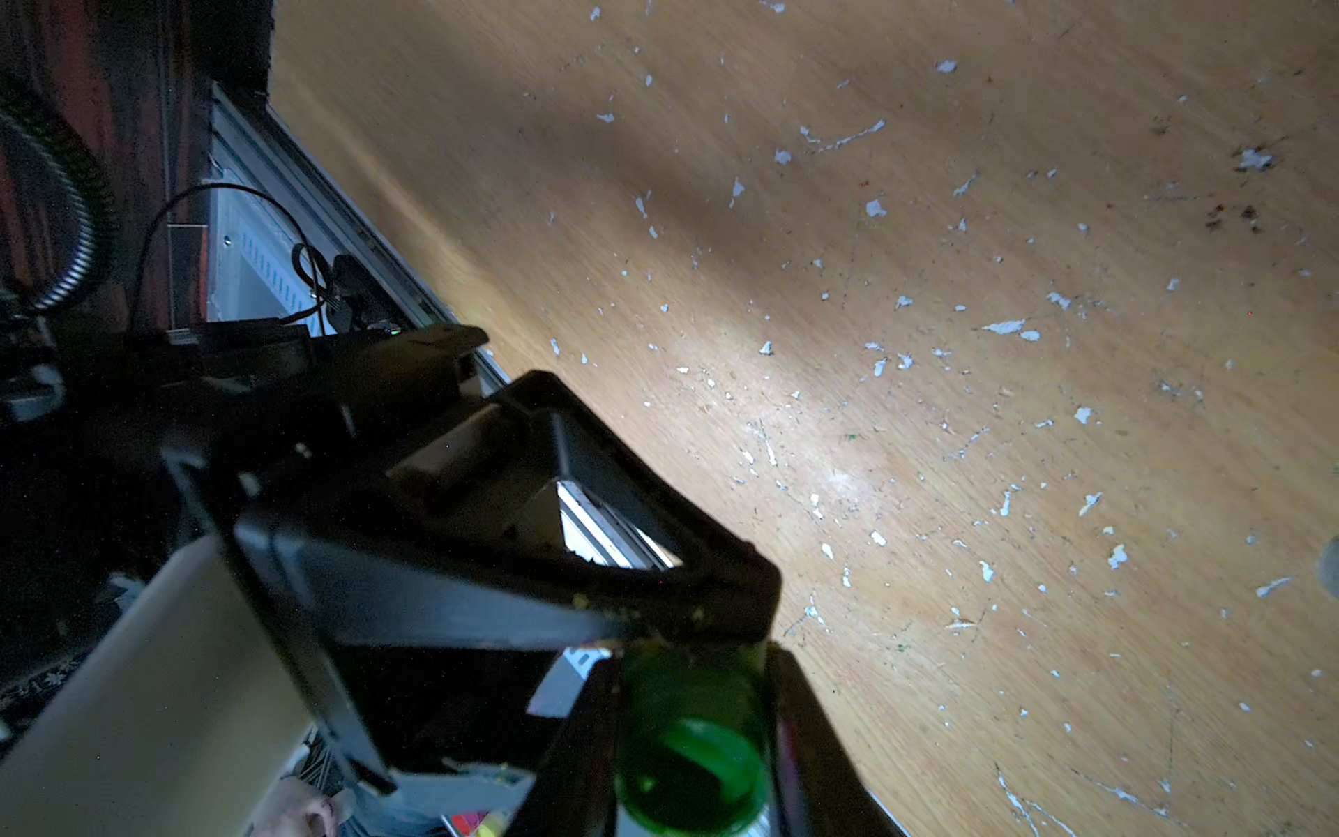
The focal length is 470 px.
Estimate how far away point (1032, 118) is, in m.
0.18
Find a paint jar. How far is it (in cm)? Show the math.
Position in the image: (690, 780)
Endpoints: (621, 740), (768, 741)
Apparent span = sqrt((768 - 621)^2 + (741 - 740)^2) = 147 px
True span: about 2.3 cm
Distance from the camera = focal length * true span / apparent span = 470 * 2.3 / 147 = 7.4 cm
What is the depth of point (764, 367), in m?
0.25
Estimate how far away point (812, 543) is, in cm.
26.5
